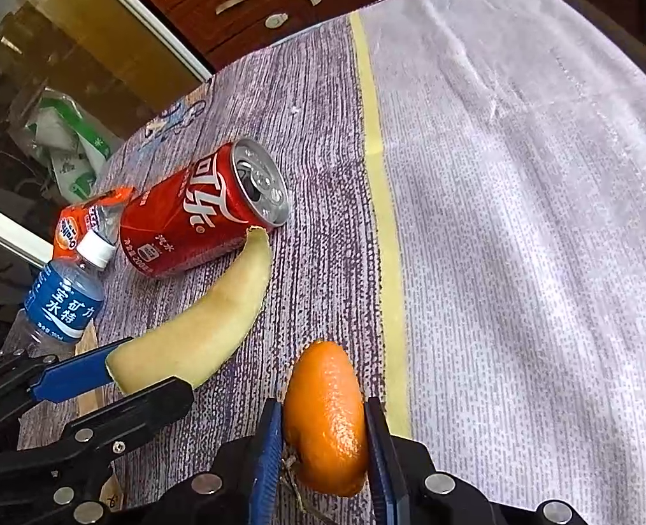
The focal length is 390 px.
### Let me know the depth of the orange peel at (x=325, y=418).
About 0.103 meters.

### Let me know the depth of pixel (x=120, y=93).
About 0.931 meters.

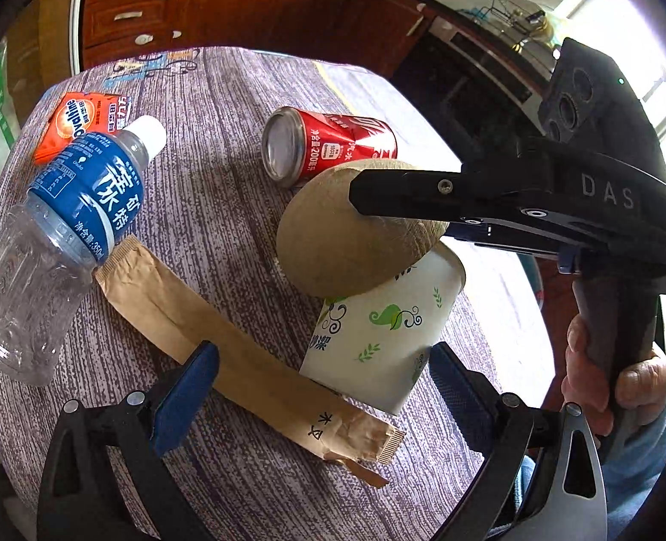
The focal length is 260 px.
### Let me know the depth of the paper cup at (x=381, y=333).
About 0.112 meters.

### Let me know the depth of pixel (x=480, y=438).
About 0.062 meters.

